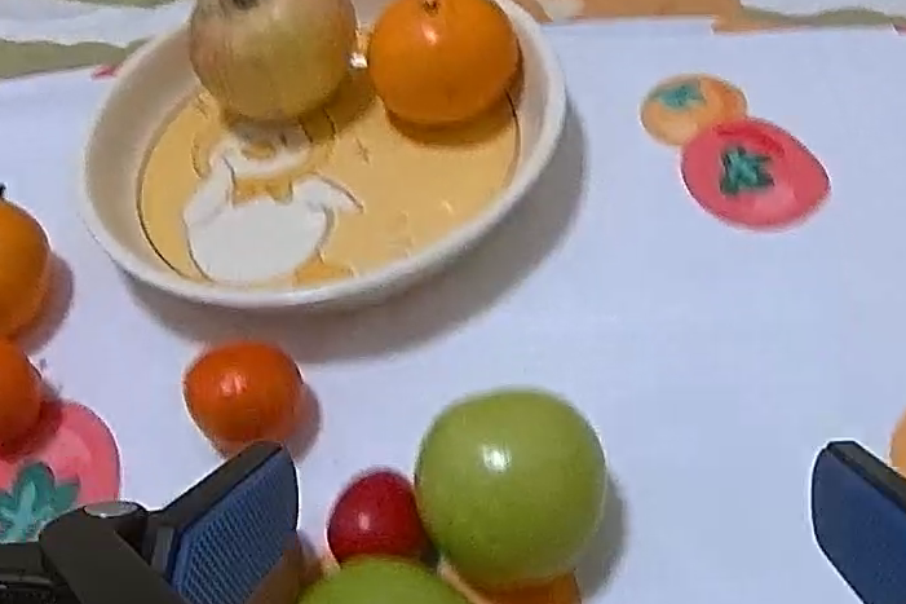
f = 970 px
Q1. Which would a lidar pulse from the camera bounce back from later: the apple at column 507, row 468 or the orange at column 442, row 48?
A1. the orange

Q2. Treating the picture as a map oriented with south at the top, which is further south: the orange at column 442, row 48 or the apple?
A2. the orange

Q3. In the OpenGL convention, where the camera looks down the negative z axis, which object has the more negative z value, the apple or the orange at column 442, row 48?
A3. the orange

